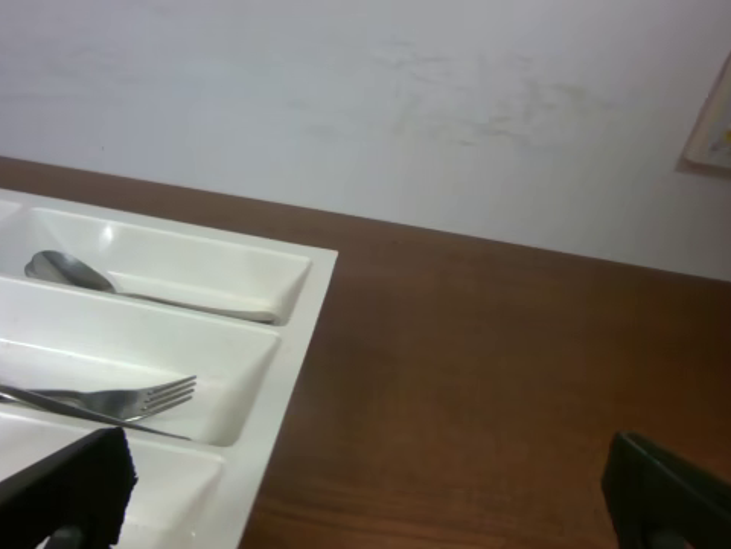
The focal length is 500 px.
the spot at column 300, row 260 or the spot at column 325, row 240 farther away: the spot at column 325, row 240
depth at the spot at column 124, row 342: 13.0 in
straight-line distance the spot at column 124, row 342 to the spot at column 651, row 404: 15.8 in
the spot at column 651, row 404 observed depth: 15.6 in
